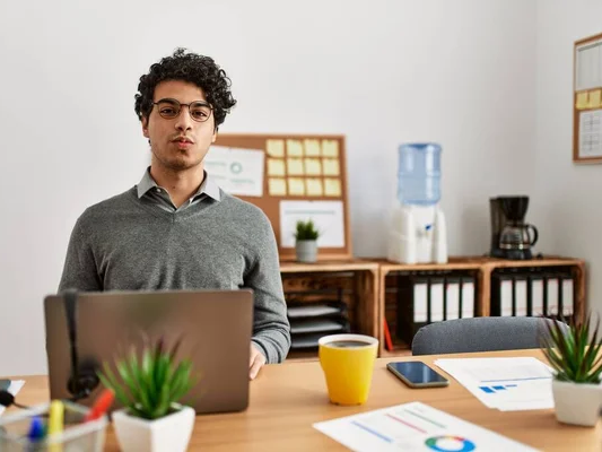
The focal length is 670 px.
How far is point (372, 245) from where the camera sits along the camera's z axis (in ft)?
10.7

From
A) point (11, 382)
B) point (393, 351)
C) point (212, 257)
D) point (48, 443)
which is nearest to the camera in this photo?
point (48, 443)

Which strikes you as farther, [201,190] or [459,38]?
[459,38]

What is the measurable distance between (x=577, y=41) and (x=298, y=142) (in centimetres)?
137

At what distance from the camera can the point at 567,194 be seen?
3.22m

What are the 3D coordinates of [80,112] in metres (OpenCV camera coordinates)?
(-0.98, -0.50, 2.94)

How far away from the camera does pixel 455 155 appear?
132 inches

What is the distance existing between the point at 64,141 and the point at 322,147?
1.16 m

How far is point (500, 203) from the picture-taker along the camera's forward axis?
313cm

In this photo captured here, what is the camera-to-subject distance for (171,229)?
180 cm

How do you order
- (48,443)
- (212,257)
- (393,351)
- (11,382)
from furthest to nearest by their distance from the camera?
(393,351) → (212,257) → (11,382) → (48,443)

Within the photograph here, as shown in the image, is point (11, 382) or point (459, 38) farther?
point (459, 38)

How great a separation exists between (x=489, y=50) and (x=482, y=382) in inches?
96.3

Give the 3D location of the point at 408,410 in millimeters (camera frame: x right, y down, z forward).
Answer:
(181, 311, 1126)

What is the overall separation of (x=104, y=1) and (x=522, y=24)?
6.69 feet

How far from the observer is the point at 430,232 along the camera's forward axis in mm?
3032

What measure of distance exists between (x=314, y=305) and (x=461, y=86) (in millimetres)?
1325

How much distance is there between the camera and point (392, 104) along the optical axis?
3.26m

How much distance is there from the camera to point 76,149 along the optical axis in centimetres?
295

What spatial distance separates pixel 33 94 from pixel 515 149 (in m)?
2.33

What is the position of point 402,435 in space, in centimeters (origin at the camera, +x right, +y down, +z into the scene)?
(15, 32, 101)

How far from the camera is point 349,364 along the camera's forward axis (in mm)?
1140
